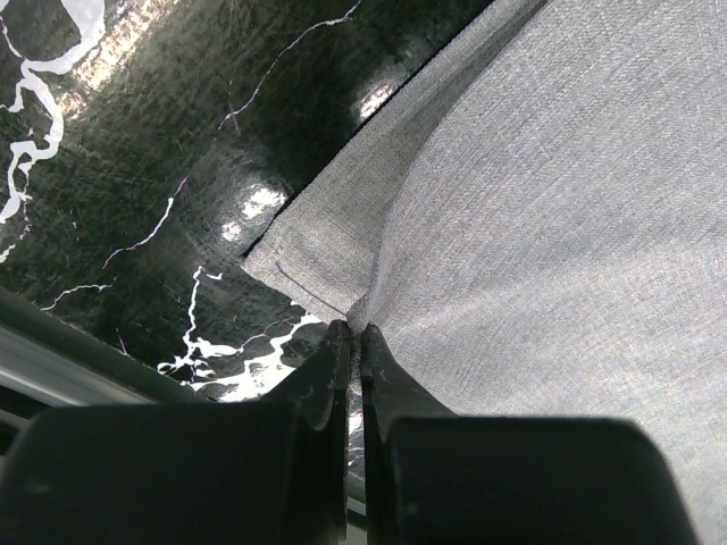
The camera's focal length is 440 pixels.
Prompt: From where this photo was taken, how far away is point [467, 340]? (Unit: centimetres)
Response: about 21.7 cm

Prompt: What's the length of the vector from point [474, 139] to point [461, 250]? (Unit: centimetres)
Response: about 4.5 cm

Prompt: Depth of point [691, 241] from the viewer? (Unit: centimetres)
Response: about 20.7 cm

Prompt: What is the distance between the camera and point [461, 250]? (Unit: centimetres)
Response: about 18.3 cm

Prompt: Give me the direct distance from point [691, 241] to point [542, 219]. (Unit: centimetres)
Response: about 8.4 cm

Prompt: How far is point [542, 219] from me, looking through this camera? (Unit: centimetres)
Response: about 18.3 cm

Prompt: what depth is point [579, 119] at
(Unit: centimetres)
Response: about 16.4 cm

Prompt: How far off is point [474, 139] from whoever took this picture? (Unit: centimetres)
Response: about 16.2 cm

